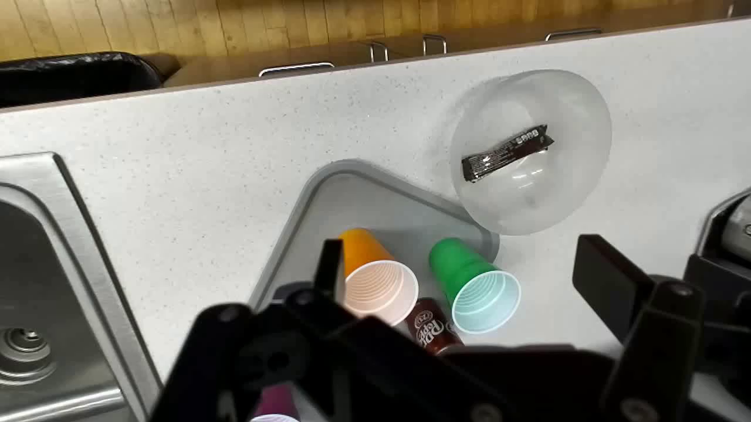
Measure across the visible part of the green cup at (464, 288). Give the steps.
Real size ~ 12.4 cm
Edges: (429, 264), (509, 318)
Size in pixels = sqrt((509 - 429)**2 + (318 - 264)**2) = 97 px
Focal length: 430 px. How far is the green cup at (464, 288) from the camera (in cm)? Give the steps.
Depth = focal length * real size / size in pixels = 430 * 12.4 / 97 = 55.0 cm
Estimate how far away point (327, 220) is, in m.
0.548
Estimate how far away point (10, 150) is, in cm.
42.6
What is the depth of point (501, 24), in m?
1.364
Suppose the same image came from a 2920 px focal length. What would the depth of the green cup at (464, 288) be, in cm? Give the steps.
Depth = focal length * real size / size in pixels = 2920 * 12.4 / 97 = 373.3 cm
